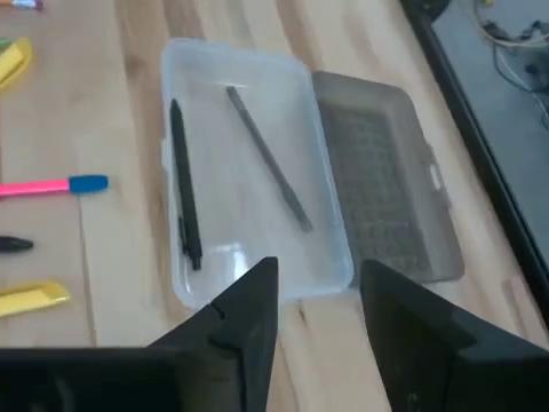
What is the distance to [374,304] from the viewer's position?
92 mm

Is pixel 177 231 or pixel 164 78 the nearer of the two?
pixel 177 231

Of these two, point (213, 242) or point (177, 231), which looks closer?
point (177, 231)

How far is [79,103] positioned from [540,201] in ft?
7.738

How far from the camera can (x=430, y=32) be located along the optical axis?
0.520m

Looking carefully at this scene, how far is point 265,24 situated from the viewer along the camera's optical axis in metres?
0.409

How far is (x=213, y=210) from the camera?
0.295 m

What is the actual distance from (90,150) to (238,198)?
11.5cm

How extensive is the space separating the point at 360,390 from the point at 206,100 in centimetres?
27.6

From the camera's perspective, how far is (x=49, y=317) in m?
0.228

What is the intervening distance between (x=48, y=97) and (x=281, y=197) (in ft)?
0.637

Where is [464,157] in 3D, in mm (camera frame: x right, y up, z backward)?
(244, 62, -467)

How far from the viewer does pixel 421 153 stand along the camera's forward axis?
0.392 metres

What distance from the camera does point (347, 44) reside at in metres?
0.456

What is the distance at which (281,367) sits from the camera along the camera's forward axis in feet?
0.896

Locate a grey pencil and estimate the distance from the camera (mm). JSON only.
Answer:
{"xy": [269, 159], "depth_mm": 328}

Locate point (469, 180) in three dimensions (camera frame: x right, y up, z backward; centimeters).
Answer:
(24.2, 3.2, -45.3)

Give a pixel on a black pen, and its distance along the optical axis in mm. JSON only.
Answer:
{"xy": [184, 200], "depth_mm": 282}

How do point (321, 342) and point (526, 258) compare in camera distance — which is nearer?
point (321, 342)
